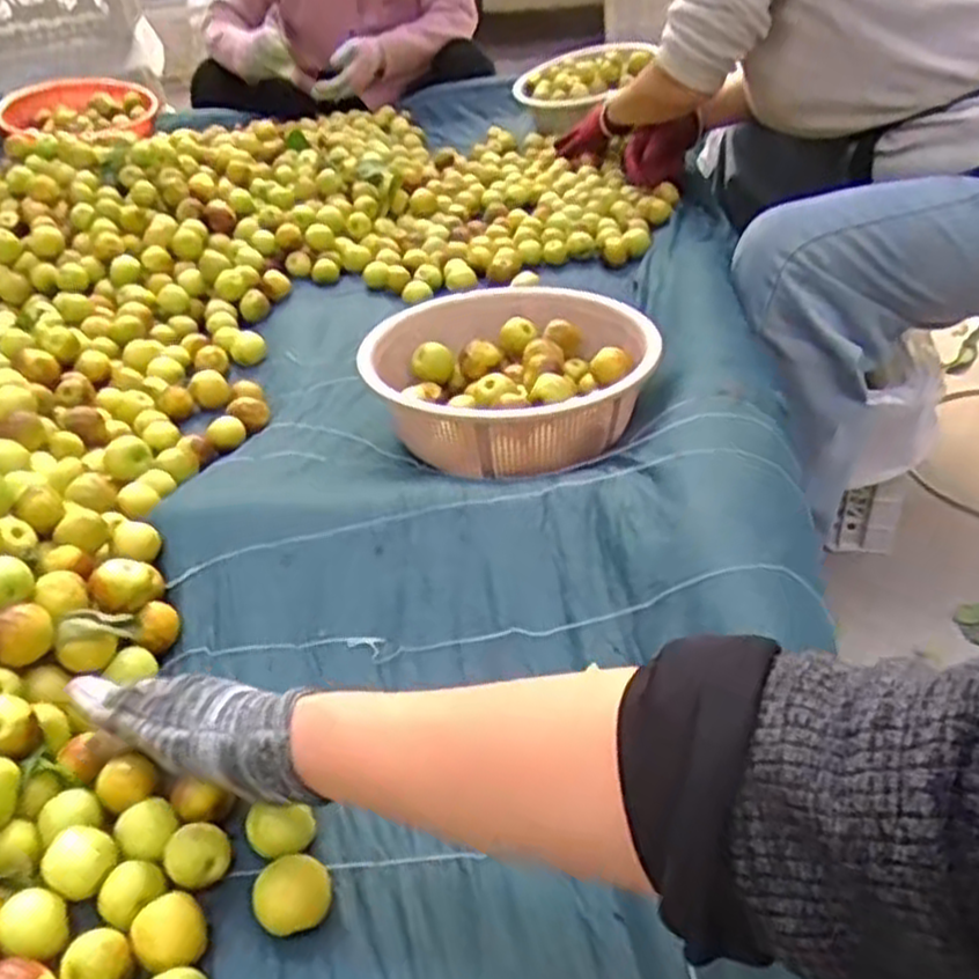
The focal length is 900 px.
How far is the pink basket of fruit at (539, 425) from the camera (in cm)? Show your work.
Edges: (357, 371), (662, 354)
Actual span: about 26.7 cm
Span in the image = sqrt((662 - 357)^2 + (371 - 354)^2) = 305 px
Depth = focal length * actual span / span in the image = 900 * 26.7 / 305 = 78.8 cm
